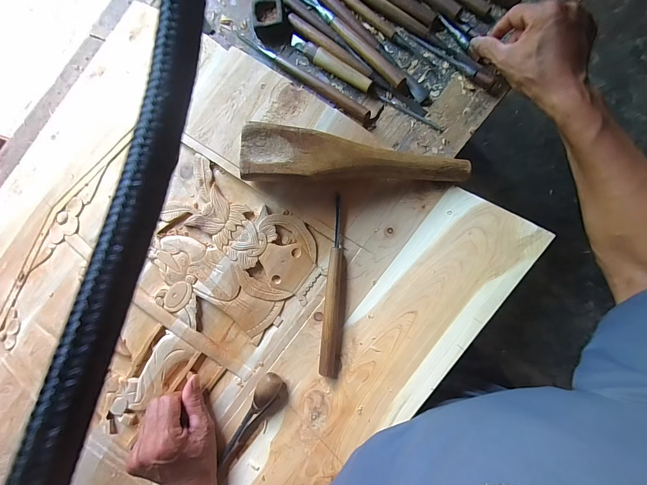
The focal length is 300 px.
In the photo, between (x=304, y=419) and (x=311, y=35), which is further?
(x=311, y=35)

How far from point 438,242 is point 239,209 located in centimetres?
25.9

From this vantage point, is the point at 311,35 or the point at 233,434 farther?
the point at 311,35

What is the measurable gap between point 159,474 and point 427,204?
45.8cm

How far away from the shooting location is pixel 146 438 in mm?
358

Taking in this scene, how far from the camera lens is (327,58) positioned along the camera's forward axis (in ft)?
1.449

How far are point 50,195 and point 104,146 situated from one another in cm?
10.8

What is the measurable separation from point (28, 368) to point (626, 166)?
0.768 meters

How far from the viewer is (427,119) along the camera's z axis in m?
0.429

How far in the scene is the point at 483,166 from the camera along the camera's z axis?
0.859m

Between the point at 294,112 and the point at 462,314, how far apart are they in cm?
32.4

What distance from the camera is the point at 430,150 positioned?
1.403ft

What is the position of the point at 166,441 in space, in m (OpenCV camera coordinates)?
(-0.179, 0.227, 0.346)

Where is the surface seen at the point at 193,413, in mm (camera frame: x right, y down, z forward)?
(-164, 216, 383)

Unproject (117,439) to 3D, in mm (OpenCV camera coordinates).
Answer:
(-280, 268, 413)

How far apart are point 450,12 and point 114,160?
0.508m

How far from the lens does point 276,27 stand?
1.498ft

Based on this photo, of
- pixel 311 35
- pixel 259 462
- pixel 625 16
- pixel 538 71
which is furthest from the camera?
pixel 625 16

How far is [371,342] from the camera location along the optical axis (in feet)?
1.259

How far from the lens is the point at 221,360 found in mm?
410

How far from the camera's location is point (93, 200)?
41.9 cm

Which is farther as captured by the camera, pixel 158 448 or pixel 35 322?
pixel 35 322

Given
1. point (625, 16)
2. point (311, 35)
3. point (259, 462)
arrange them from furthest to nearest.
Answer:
point (625, 16), point (311, 35), point (259, 462)
